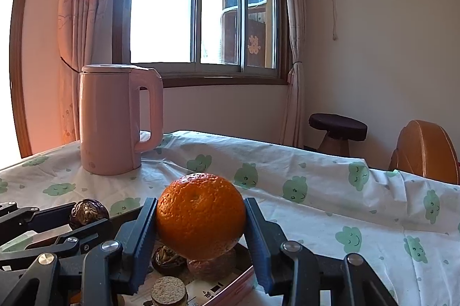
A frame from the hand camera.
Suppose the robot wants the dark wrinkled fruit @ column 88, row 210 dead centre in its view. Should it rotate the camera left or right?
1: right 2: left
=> 2
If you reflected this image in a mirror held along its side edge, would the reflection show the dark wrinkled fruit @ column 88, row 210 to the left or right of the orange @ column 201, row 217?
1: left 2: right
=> 2
